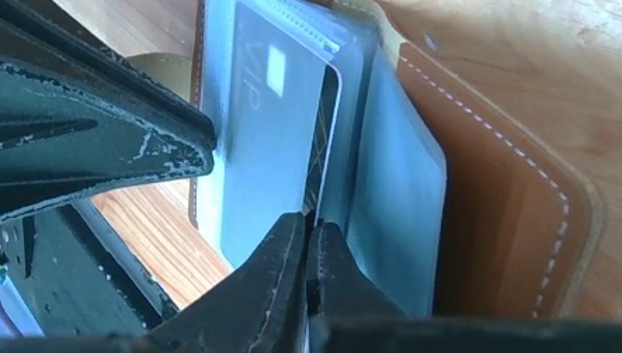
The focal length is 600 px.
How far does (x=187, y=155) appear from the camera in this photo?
6.90 inches

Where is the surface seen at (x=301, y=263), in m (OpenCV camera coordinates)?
(-0.002, 0.016, 0.115)

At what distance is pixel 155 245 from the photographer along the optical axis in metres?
0.27

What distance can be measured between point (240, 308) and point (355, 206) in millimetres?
64

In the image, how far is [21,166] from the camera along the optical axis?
0.558 feet

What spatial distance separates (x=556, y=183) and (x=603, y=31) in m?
0.03

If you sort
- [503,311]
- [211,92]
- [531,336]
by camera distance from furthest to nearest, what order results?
1. [211,92]
2. [503,311]
3. [531,336]

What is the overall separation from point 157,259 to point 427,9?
18.2 centimetres

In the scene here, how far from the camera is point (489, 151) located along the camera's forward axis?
0.13 meters

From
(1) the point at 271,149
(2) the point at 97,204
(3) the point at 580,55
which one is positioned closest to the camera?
(3) the point at 580,55

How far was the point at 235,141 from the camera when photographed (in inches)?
7.11

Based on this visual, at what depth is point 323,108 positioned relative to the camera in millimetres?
141

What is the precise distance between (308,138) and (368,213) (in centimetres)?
2.3

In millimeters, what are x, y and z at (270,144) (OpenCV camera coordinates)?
(-11, -9, 164)

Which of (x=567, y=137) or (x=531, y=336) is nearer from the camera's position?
(x=531, y=336)

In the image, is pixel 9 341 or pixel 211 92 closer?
pixel 9 341

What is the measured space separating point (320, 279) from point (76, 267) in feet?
0.94

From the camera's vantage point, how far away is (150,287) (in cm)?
29.9

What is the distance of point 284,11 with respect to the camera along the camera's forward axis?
150 millimetres

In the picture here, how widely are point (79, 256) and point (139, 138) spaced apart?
202 mm

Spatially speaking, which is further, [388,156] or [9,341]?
[388,156]

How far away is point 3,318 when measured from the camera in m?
0.46

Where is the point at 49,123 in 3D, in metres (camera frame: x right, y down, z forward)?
(-0.069, -0.014, 0.161)
